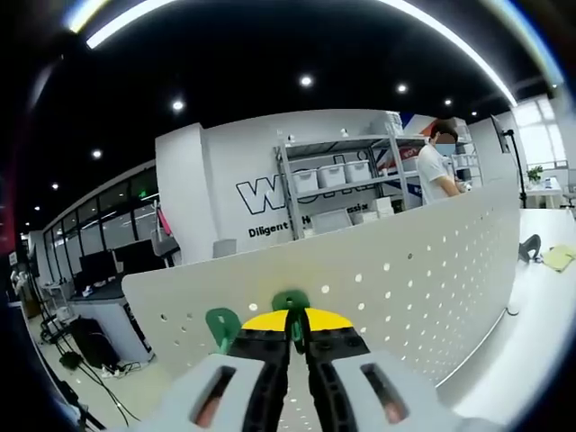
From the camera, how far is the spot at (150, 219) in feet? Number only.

8.5

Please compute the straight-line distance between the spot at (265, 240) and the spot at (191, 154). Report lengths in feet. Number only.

5.0

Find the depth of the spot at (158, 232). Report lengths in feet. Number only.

6.2

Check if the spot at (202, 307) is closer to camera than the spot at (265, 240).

Yes.

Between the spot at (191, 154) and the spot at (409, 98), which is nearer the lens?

spot at (191, 154)

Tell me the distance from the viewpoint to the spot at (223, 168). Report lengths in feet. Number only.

8.0

